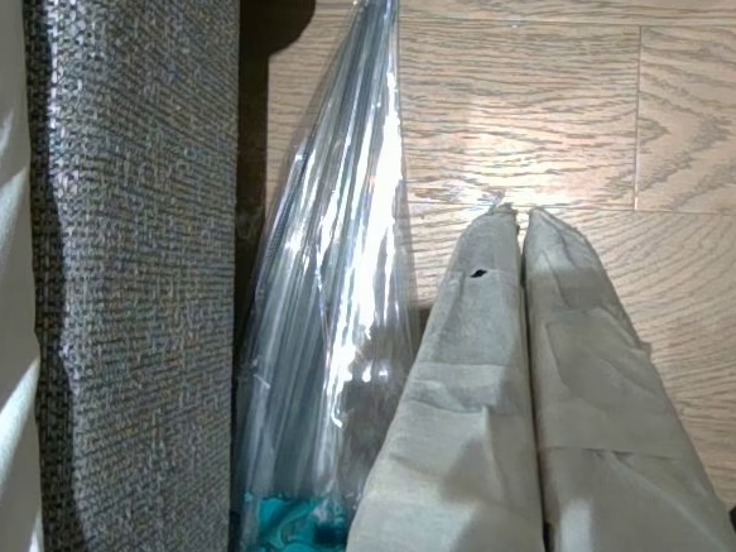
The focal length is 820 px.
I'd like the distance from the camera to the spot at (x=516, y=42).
58.1 centimetres
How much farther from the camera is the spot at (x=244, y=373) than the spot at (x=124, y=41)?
23.0 centimetres
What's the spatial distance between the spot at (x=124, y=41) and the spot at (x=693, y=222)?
41.1 centimetres
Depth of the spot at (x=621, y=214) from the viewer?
57.3 centimetres
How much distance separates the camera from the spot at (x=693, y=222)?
56.6 centimetres
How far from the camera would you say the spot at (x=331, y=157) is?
55.5 centimetres
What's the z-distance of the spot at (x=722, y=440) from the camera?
56.6 centimetres
